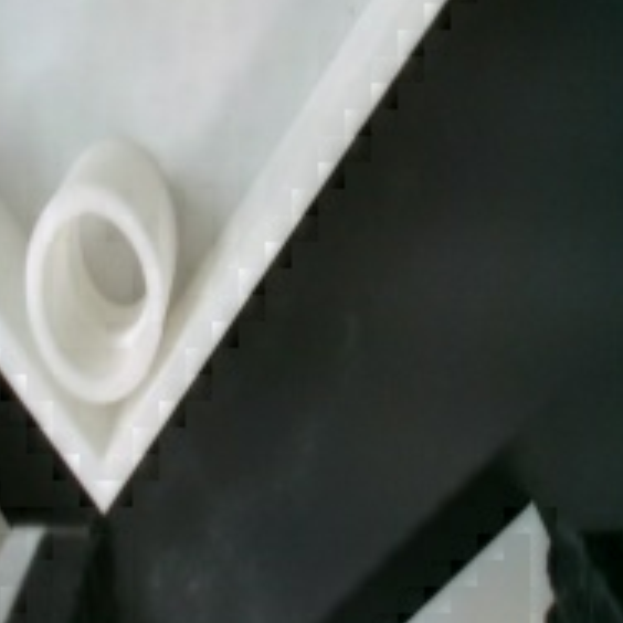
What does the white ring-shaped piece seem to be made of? It seems to be made of smooth plastic.
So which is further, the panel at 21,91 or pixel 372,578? pixel 372,578
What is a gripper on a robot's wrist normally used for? It is normally used for grasping and holding objects.
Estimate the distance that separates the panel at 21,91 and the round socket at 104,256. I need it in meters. 0.032
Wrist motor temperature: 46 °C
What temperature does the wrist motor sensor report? The wrist motor sensor reports 46 °C.
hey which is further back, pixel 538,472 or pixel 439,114 pixel 538,472
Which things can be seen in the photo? A white raised-edge panel or tray with a hollow cylinder in its corner, a dark surface, a pale piece at the lower right, and parts of what look like gripper fingers at the bottom edge.
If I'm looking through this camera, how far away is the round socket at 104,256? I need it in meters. 0.149
